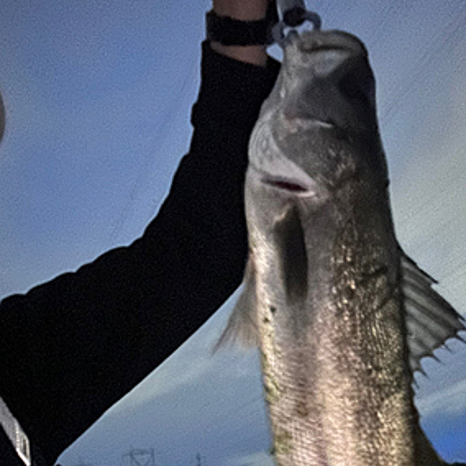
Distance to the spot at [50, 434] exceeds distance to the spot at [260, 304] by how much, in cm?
31.6 centimetres
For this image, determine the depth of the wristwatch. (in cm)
97.5 centimetres
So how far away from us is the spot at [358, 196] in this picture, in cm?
87.7 centimetres
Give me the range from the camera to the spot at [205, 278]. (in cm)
114.0 centimetres
